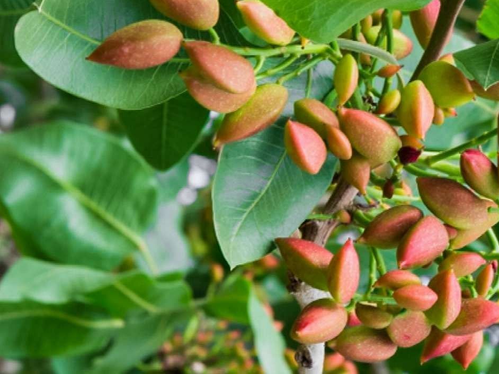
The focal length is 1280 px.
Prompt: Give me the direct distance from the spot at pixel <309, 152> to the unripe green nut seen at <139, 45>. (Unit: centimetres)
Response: 5.0 cm

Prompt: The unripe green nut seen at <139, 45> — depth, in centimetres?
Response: 31.2 cm

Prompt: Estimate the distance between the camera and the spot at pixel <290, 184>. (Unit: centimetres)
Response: 35.3 cm

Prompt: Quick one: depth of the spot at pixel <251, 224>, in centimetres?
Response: 34.7 cm

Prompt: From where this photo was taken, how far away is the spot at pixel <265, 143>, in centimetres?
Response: 35.7 cm

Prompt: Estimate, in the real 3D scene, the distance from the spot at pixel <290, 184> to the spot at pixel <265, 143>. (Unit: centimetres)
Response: 1.4 cm

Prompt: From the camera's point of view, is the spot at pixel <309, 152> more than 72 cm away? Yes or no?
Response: No

